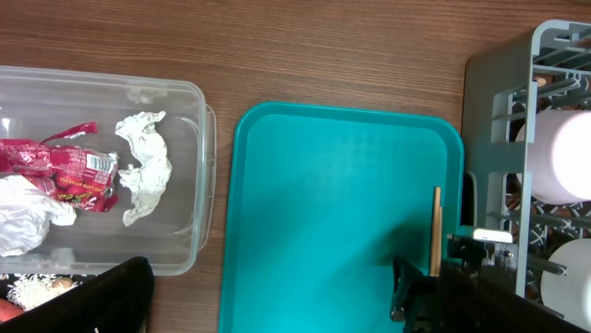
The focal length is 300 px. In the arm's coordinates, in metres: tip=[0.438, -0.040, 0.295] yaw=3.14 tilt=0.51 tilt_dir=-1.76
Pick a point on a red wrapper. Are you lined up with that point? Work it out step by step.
Red wrapper: pixel (56, 166)
Where the gripper would land: (271, 203)
Offset right in the image ≈ -0.250 m
Offset up in the image ≈ 0.045 m
Image right, in the arm's axes = (cos(yaw), sin(yaw)) = (cos(3.14), sin(3.14)) = (-1.000, 0.002)
Image up, in the arm's axes = (-sin(yaw), cos(yaw)) = (-0.002, -1.000)
Move = offset right × image right + offset up × image up = -0.250 × (-1.000, 0.002) + 0.045 × (-0.002, -1.000) = (0.250, -0.045) m
New position = tip + move = (0.438, -0.040) + (0.250, -0.045) = (0.688, -0.085) m
Length of the move = √(0.250² + (-0.045)²) = 0.254 m
Lined up (within 0.02 m)? 0.254 ≥ 0.02, so no
